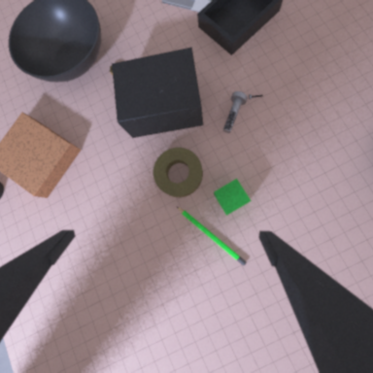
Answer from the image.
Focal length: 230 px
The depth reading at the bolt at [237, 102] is 31.7cm.
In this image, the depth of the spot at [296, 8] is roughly 34.7cm.
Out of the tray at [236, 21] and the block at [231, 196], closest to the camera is the block.
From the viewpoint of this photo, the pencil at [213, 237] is 30.4cm away.
